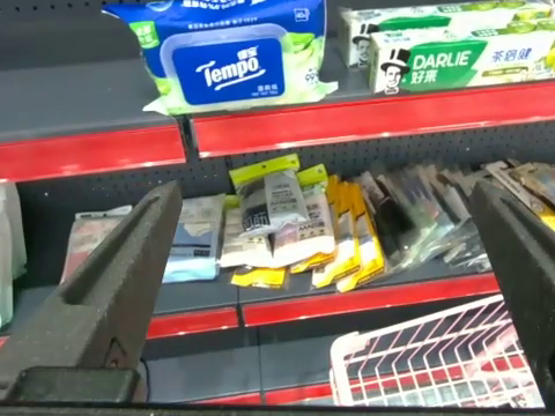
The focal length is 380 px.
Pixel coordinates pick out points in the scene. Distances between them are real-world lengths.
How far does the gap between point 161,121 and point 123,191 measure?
0.508 meters

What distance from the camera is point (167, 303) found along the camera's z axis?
0.724 m

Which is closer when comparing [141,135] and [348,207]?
[141,135]

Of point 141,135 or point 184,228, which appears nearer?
point 141,135

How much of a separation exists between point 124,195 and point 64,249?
0.164m

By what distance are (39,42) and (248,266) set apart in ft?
1.572

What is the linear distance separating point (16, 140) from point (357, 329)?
0.866 metres

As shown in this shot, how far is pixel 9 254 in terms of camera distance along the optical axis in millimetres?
752

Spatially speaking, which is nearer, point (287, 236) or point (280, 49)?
point (280, 49)

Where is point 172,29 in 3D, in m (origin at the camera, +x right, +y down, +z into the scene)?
(-0.089, -0.151, 0.328)

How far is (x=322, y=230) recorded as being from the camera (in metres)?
0.710

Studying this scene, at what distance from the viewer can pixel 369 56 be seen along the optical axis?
1.302ft

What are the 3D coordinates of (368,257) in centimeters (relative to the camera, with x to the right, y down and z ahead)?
(16.2, 8.9, 68.9)

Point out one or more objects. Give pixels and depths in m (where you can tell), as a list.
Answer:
- blue pack [234, 52]: 0.340 m
- white wire cart [434, 358]

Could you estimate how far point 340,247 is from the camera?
2.290 ft

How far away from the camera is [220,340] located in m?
1.055

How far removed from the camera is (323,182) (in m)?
0.805

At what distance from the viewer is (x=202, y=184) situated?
86.8 centimetres
